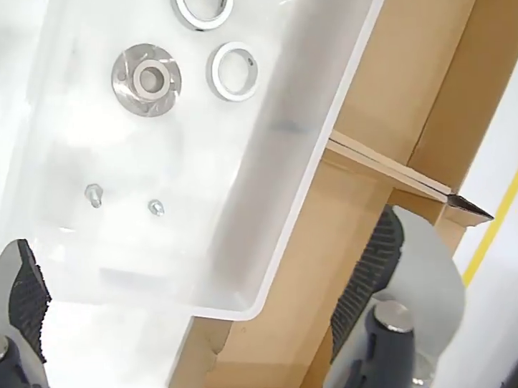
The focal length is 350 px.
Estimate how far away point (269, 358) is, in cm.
43.9
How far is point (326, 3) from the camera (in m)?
0.276
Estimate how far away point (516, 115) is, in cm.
152.0
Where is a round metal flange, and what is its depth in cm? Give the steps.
Pixel: (144, 75)
Edge pixels: (146, 44), (146, 117)
Size in pixels = 117 − 44 = 73 px
Real size ≈ 5.6 cm
Depth = focal length × real size ÷ size in pixels = 350 × 5.6 ÷ 73 = 26.8 cm
